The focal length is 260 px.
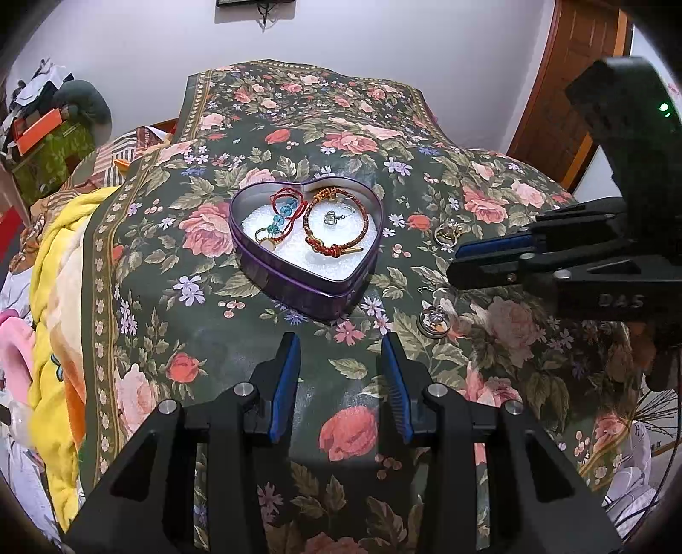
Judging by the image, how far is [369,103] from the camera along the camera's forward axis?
0.623m

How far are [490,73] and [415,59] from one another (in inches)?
26.25

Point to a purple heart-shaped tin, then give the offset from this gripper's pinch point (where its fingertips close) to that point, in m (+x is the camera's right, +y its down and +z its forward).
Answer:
(273, 264), offset (-0.035, -0.040, 0.001)

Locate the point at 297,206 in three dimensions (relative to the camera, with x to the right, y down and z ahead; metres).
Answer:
(-0.031, -0.048, 0.176)

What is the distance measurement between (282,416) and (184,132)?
1.798ft

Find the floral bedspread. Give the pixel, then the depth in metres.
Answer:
[213,333], 0.124 metres

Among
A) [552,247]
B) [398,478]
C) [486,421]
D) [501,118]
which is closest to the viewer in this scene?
[486,421]

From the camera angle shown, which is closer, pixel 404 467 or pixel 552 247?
pixel 404 467

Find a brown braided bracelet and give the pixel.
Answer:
[337,222]

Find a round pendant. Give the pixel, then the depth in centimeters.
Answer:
(434,323), 15.5 centimeters

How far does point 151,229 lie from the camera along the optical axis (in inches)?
6.32

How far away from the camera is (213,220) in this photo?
17.8cm

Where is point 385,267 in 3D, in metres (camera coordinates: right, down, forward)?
(0.030, -0.005, 0.179)

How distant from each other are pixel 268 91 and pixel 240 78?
87 millimetres

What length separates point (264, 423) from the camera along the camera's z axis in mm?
67

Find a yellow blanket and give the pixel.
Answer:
(41, 281)

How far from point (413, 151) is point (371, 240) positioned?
17.1 centimetres

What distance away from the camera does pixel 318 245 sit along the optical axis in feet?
0.482

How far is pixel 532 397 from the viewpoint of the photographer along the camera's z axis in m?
0.118

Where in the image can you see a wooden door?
(571, 77)

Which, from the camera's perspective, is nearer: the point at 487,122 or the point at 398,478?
the point at 398,478

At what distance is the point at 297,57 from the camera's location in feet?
3.428

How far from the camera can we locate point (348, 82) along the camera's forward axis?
631 mm
